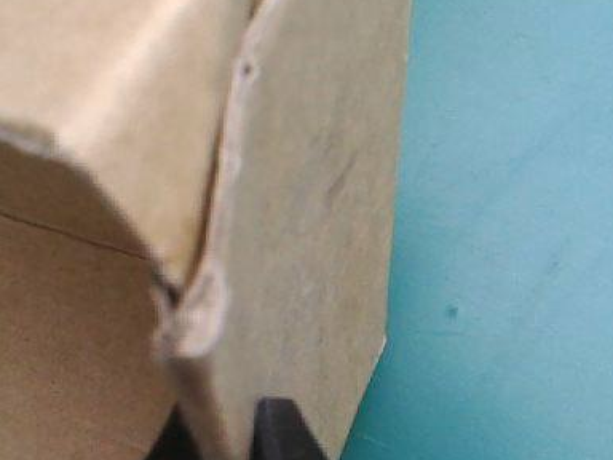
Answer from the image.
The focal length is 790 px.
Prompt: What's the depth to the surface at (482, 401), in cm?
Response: 28.0 cm

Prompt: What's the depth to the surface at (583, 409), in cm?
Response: 27.5 cm

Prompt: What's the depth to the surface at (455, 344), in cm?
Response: 28.6 cm

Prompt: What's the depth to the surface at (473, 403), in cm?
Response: 28.1 cm

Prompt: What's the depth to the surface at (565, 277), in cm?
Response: 28.4 cm

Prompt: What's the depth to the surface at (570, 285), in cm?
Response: 28.4 cm

